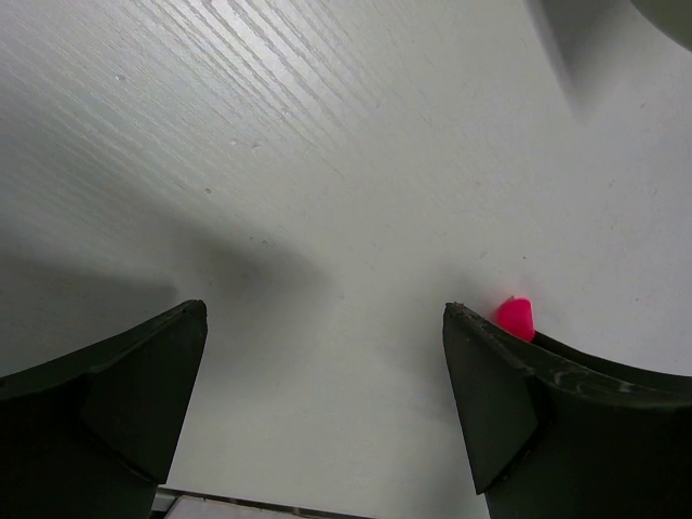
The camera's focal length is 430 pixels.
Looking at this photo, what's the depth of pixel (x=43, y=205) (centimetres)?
14.0

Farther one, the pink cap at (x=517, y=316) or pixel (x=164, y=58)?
pink cap at (x=517, y=316)

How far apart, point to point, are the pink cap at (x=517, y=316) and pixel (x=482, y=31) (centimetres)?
18.1

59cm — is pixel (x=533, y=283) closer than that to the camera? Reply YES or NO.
YES.

